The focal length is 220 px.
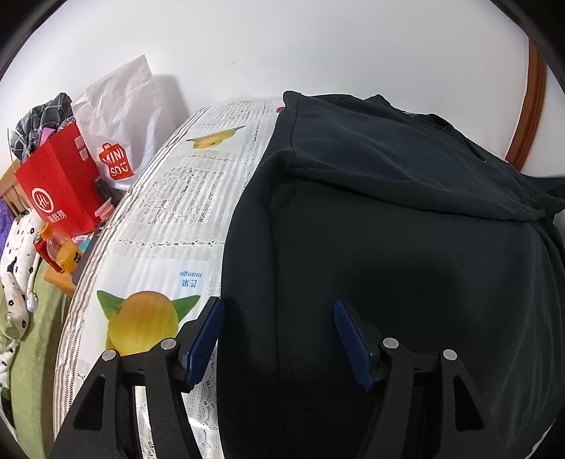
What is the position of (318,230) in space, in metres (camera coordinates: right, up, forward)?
(0.028, 0.011, 0.152)

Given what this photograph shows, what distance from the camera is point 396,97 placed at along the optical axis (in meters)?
0.359

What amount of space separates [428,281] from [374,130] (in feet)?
0.695

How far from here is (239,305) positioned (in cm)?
11.3

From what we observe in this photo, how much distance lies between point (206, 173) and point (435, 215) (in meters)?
0.232

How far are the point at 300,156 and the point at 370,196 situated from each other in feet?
0.227

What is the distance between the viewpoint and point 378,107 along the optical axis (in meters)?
0.305

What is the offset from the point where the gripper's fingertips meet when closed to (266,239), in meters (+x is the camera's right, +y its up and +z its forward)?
(-0.008, 0.039, 0.011)

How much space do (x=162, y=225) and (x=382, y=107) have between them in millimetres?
403

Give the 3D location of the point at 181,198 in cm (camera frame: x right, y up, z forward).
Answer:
(-9.2, 4.4, 18.6)

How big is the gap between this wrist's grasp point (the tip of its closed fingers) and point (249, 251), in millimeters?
36

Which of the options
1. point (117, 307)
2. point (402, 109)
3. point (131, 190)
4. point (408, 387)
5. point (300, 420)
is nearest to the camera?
point (408, 387)

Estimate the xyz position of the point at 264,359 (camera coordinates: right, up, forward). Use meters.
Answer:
(-0.007, -0.058, 0.099)

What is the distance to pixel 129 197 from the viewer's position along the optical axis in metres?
0.198

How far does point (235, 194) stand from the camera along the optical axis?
0.616ft

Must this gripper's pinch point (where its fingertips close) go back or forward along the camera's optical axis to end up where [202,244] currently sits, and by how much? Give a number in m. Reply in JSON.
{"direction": "forward", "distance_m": 0.023}

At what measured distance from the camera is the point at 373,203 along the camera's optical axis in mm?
168

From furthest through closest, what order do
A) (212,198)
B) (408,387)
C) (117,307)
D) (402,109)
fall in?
(402,109) > (212,198) > (117,307) > (408,387)

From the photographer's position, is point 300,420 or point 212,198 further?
point 212,198

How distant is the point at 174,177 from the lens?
209mm

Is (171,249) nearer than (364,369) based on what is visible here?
No

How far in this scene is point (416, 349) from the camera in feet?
0.333

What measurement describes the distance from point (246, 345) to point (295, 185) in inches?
5.14

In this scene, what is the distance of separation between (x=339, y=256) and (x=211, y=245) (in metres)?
0.090

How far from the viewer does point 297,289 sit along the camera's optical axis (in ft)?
0.417

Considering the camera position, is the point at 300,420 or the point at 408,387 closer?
the point at 408,387

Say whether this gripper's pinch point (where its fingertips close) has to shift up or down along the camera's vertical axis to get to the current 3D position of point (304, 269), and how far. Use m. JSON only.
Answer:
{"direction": "up", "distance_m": 0.020}
